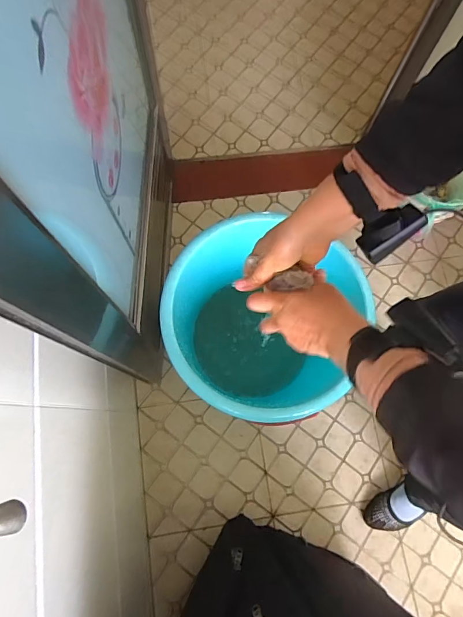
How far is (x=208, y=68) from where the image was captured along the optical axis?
126.4cm

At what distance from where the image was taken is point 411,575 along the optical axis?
957 millimetres

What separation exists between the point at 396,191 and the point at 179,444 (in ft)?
2.69

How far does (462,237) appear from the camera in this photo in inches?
46.11

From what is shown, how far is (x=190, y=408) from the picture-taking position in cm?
101.3

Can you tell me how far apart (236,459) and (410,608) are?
0.53 meters

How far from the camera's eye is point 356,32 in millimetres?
1323

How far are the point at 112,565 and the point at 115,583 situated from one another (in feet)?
0.12

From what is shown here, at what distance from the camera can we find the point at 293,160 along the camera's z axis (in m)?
1.24

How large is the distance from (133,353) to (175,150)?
625 millimetres

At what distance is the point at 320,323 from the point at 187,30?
1318mm

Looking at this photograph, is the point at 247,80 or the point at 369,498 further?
the point at 247,80

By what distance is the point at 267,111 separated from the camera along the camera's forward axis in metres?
1.24

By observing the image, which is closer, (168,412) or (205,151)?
(168,412)

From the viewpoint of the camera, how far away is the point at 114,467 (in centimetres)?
96.0

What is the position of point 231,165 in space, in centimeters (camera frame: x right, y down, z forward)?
(0.1, -44.6, 121.9)

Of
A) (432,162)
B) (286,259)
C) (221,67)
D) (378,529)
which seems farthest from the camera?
(221,67)

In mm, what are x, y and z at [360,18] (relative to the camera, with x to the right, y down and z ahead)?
(442, -993, 1342)

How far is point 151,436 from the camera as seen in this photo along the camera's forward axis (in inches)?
38.94

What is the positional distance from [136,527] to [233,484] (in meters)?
0.25

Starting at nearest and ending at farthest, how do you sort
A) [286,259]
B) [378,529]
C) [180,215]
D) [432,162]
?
[432,162] < [286,259] < [378,529] < [180,215]

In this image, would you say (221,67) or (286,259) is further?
(221,67)

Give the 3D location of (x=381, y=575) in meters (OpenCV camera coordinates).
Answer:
(0.361, 0.643, 0.944)
